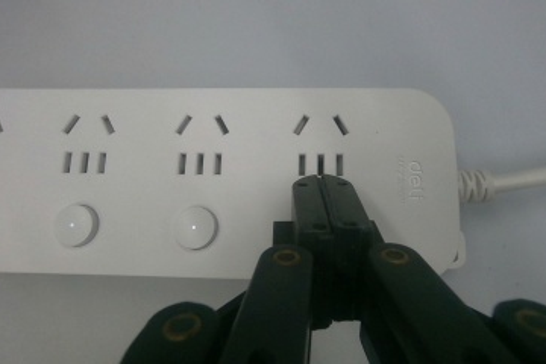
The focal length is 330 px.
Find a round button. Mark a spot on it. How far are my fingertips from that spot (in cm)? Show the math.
Where the fingertips would meet: at (309, 201), depth ≈ 11.2 cm
Round button: at (76, 219), depth ≈ 11.3 cm
Forward = object depth - fingertip depth = 11.3 - 11.2 = 0.1 cm
Right of the fingertips ≈ -8.0 cm
Down from the fingertips ≈ 0.6 cm
Straight-line distance = √(forward² + right² + down²) = √(0.1² + (-8.0)² + 0.6²) = 8.0 cm
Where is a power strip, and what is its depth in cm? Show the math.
Location: (128, 182)
Edge pixels: (213, 90), (213, 276)
Apparent size = 276 - 90 = 186 px
Real size ≈ 6.6 cm
Distance = focal length · real size / apparent size = 330 · 6.6 / 186 = 11.7 cm
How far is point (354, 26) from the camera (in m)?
0.16
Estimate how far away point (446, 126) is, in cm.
11.3
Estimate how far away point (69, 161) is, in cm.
12.0
